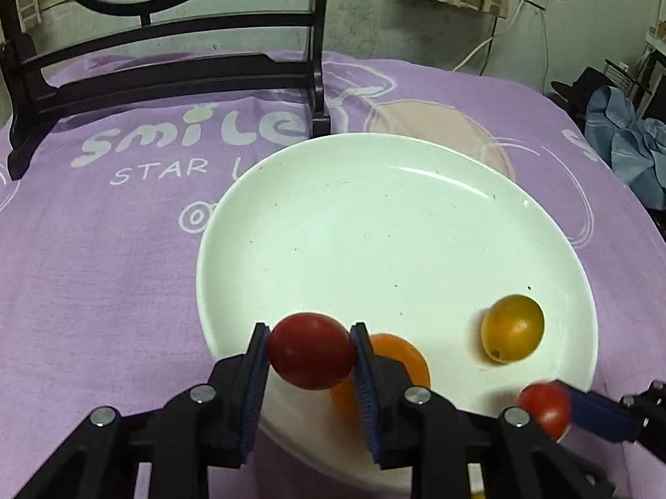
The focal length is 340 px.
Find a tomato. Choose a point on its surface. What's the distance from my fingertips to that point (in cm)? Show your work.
Where the fingertips would meet: at (307, 333), depth: about 13.1 cm
Tomato: at (312, 351), depth: about 10.2 cm
Ahead = object depth - fingertip depth = 10.2 - 13.1 = -2.9 cm
Right of the fingertips: about 0.2 cm
Down from the fingertips: about -0.2 cm
Total distance = sqrt(ahead^2 + right^2 + down^2) = sqrt((-2.9)^2 + 0.2^2 + (-0.2)^2) = 2.9 cm
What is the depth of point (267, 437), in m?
0.14
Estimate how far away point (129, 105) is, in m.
0.33
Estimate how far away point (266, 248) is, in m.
0.21
